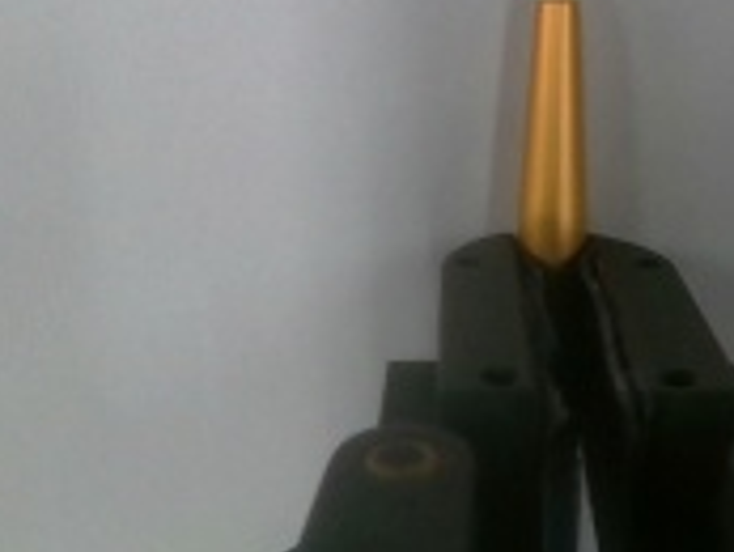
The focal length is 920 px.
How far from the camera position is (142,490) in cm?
11.7

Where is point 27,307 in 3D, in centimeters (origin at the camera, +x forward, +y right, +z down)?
(11.1, -3.9, 0.4)

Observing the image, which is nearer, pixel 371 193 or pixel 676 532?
pixel 676 532

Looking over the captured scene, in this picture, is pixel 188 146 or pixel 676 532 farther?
pixel 188 146

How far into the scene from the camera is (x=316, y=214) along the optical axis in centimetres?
10.5

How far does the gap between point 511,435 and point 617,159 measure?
4.2 cm

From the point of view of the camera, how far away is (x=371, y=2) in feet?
0.322

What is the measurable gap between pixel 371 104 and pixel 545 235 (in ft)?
0.080

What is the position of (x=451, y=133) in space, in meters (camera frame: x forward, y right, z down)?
(0.102, 0.010, -0.016)

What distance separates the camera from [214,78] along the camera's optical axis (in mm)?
102

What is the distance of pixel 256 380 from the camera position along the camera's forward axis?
0.366 ft

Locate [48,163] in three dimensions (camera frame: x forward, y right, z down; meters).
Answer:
(0.106, -0.035, -0.013)

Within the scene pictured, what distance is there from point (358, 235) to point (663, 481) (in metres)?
0.047

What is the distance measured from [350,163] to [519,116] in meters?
0.020

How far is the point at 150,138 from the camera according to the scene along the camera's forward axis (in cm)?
10.4

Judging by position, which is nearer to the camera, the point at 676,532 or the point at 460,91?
the point at 676,532

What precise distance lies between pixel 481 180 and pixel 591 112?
0.014 metres

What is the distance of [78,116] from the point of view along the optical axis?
0.104 m

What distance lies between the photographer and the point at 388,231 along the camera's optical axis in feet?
0.345

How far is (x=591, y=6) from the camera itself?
9.6 cm
